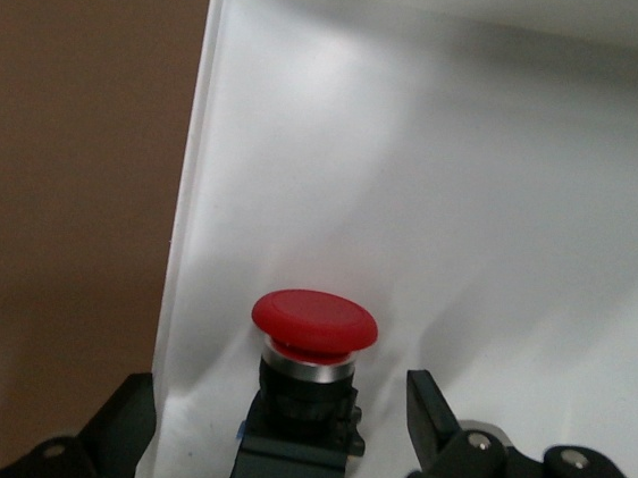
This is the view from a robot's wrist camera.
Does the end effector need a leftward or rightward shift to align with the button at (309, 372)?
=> right
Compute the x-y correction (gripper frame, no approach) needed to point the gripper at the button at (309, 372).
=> right: 1.1 cm, then down: 2.4 cm
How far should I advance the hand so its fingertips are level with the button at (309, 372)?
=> 5.6 cm
